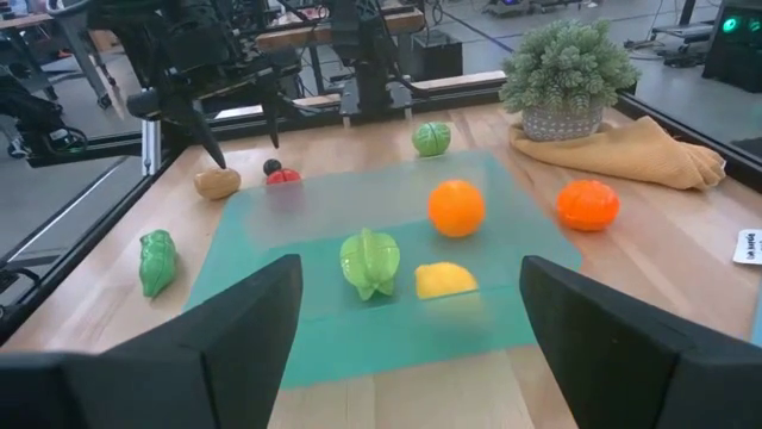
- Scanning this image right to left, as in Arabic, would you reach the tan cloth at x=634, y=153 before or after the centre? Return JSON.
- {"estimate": "before"}
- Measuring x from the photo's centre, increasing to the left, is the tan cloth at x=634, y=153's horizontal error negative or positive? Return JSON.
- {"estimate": "negative"}
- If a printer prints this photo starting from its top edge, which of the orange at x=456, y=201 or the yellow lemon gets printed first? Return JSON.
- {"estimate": "the orange"}
